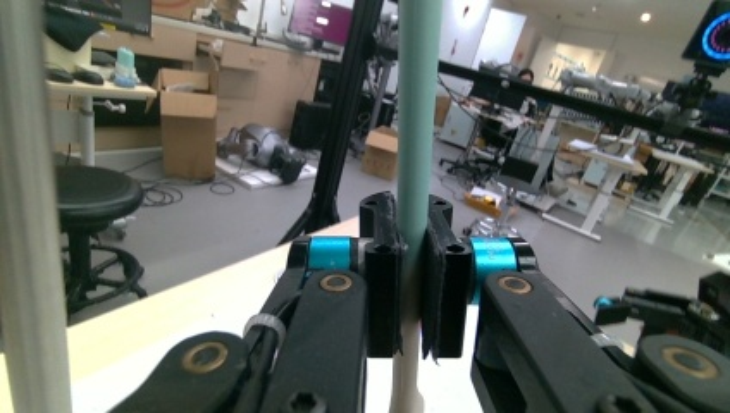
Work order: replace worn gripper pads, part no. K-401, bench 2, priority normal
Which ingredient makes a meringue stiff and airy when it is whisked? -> Egg whites
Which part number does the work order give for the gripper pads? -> K-401
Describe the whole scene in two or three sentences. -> A black gripper with bright blue parts holds an upright pole above a light-coloured table, and another pale pole stands at the left edge. Behind it is a cluttered indoor workspace with a grey floor, cardboard boxes, a round black stool, desks and screens.
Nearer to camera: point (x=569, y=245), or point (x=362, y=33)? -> point (x=362, y=33)
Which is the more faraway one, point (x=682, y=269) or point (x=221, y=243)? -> point (x=682, y=269)
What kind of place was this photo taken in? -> A robotics lab or workshop
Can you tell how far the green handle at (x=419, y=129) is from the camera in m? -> 0.08
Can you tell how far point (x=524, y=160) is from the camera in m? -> 3.42
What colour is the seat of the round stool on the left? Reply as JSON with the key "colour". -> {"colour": "black"}
